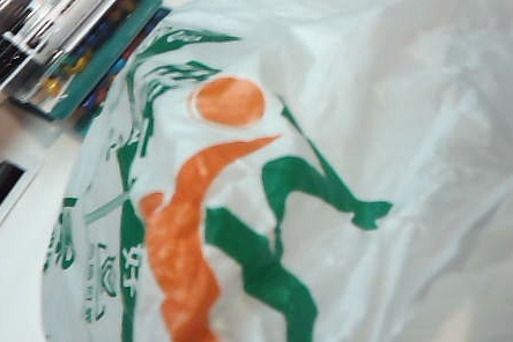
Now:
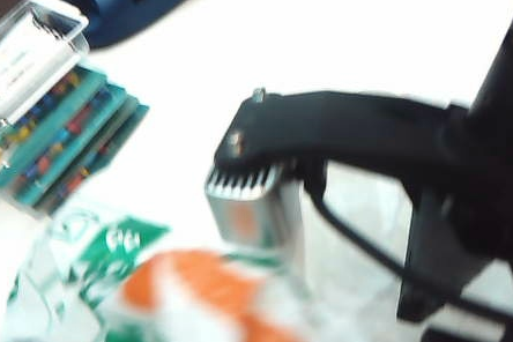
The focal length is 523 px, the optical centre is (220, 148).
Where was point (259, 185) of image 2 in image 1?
moved
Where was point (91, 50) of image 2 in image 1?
out of view
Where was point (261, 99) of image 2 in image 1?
moved
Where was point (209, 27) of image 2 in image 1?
out of view
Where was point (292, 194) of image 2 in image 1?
moved
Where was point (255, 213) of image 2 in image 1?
moved
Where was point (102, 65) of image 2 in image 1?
out of view
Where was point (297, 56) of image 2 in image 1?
out of view
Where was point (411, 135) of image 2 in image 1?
moved
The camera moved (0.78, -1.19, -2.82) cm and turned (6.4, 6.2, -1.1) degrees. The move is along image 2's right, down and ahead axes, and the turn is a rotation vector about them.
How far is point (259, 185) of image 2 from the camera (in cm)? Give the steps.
In image 1: it moved, so can't triangulate
Estimated depth ≈ 16.2 cm
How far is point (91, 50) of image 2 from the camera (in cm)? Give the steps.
In image 1: out of view, so can't triangulate
Estimated depth ≈ 56.3 cm
